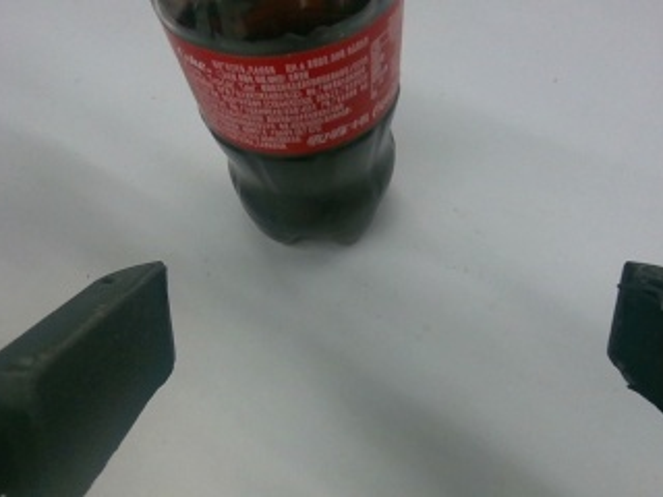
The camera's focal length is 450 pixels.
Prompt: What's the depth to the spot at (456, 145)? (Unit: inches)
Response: 8.1 inches or so.

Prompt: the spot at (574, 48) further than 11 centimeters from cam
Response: yep

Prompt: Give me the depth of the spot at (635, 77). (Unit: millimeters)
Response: Somewhere near 216 millimeters.

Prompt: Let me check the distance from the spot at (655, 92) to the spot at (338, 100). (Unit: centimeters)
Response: Around 18.5 centimeters, point to point.

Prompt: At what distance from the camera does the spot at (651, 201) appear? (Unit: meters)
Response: Approximately 0.182 meters.

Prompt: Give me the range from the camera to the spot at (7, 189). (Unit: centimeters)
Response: That's 21.7 centimeters.

